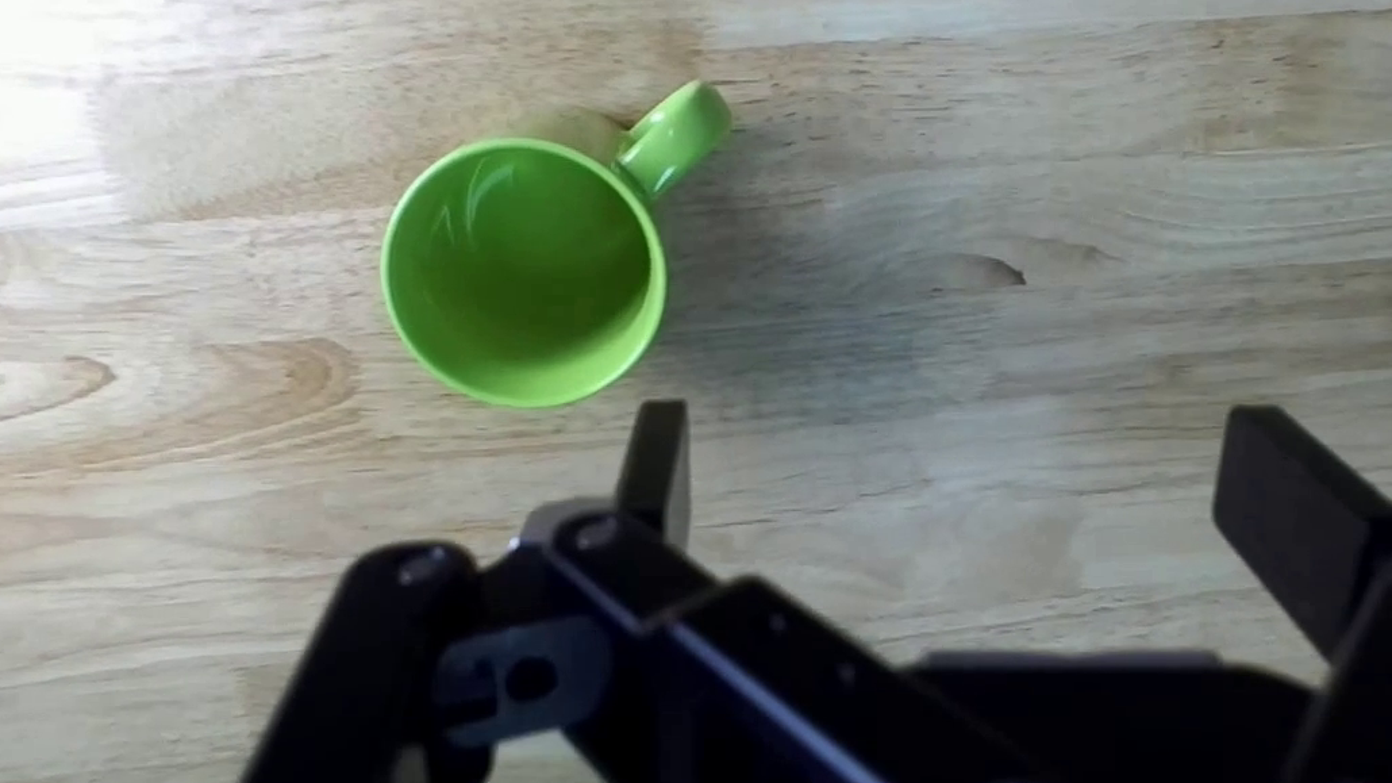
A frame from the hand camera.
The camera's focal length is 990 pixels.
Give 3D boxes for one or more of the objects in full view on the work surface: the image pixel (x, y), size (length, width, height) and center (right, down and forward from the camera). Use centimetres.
green mug: [525, 268]; [11.1, 8.7, 9.5]; [-4.8, -6.4, 34.4] cm

